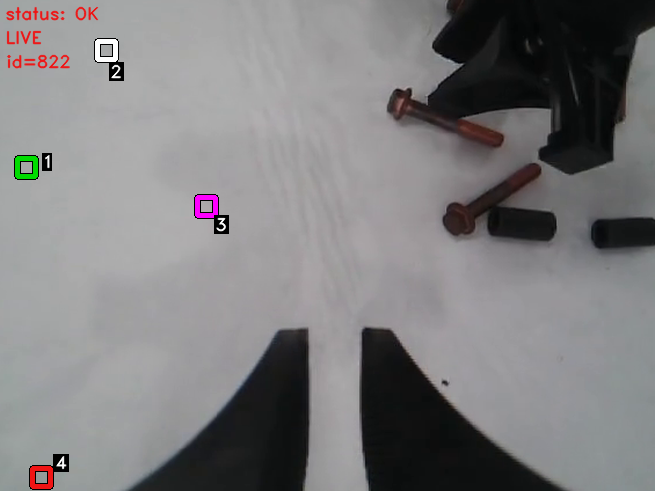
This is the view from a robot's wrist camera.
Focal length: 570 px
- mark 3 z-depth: 313 mm
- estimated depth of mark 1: 304 mm
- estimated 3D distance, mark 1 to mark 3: 96 mm
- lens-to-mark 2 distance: 334 mm
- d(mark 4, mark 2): 229 mm
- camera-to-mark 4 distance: 261 mm
